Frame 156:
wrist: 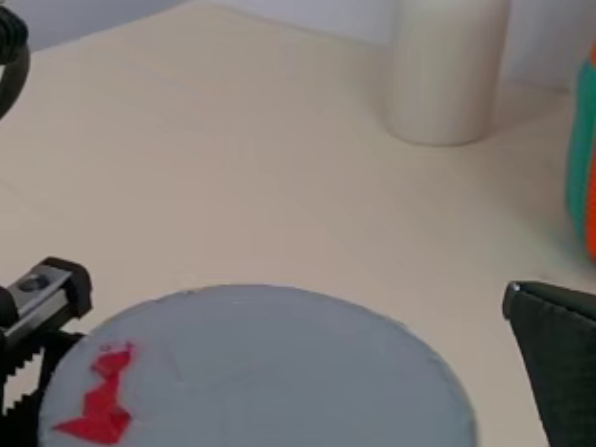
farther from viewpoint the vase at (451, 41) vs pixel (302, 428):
The vase at (451, 41).
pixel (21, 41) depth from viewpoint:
14.5cm.
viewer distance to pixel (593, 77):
39.1cm.
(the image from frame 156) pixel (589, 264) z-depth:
42.8cm.
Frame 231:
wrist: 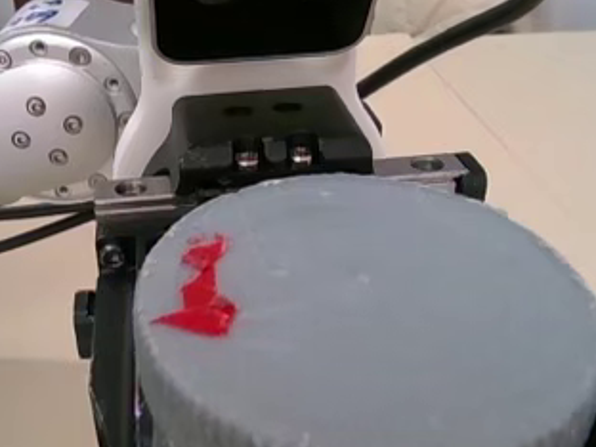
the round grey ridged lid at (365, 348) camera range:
7.3cm.
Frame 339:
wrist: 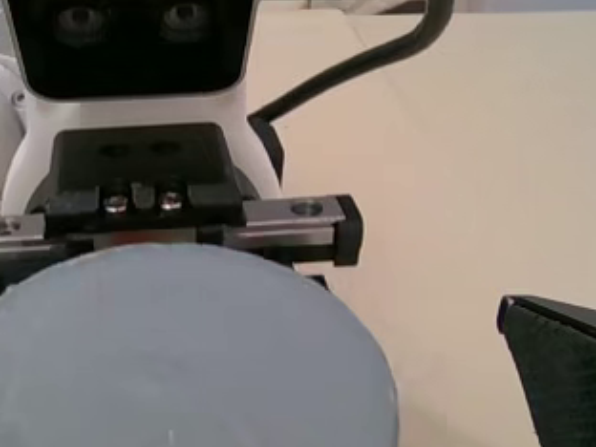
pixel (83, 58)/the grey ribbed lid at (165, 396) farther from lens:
Pixel (83, 58).
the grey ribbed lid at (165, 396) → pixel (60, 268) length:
2.4cm.
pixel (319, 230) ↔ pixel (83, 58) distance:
5.4cm.
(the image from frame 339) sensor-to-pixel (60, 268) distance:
8.9cm.
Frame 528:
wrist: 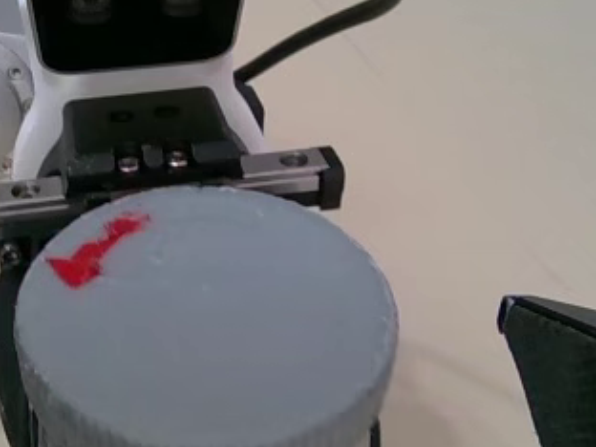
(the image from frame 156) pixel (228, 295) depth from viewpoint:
9.7cm.
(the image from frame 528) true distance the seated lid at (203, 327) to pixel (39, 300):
2.0cm.
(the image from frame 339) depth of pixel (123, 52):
13.2cm.
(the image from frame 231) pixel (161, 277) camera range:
7.9cm.
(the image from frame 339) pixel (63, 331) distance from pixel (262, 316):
2.2cm.
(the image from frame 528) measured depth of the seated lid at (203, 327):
8.5cm.
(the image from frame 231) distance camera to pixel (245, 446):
6.4cm.
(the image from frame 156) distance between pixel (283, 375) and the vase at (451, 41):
46.7cm.
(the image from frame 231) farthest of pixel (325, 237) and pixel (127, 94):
Pixel (127, 94).
